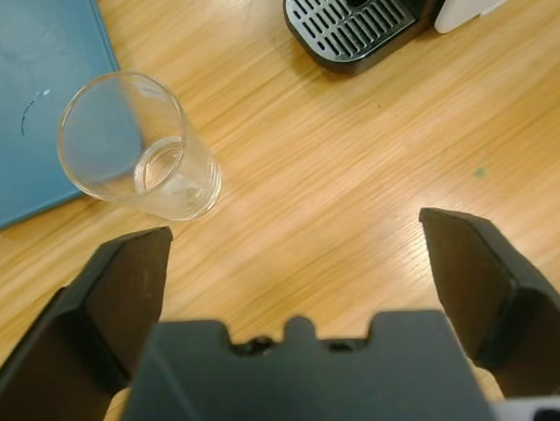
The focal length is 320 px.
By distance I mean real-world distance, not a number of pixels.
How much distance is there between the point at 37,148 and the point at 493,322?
333 millimetres

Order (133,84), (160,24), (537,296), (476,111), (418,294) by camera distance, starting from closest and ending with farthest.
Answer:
(537,296)
(133,84)
(418,294)
(476,111)
(160,24)

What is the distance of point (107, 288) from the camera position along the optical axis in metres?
0.082

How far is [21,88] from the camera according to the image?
0.292 metres

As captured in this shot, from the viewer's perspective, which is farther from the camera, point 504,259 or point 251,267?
point 251,267

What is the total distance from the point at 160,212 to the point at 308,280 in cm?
11.5

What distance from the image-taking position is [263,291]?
0.242 metres

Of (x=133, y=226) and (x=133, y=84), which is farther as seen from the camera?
(x=133, y=226)

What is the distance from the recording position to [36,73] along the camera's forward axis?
0.293 meters

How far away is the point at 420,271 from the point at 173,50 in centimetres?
26.7

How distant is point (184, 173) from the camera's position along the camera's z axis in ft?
0.640

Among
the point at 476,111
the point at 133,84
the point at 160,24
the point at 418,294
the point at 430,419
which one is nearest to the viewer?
the point at 430,419

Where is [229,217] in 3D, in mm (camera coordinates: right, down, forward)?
(-40, 6, 256)

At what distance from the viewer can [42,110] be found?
286mm

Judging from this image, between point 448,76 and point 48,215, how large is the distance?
1.112 ft

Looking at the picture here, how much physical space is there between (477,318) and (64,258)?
0.288 meters

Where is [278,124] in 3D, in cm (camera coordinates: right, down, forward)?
(-0.1, -6.8, 26.8)

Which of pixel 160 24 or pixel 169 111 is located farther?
pixel 160 24

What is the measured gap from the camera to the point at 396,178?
0.250m

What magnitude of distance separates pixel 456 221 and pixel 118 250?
97 millimetres

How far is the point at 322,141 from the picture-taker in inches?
10.30

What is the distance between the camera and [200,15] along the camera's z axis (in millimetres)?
293

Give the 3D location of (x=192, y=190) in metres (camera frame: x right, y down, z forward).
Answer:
(-0.057, -0.013, 0.216)
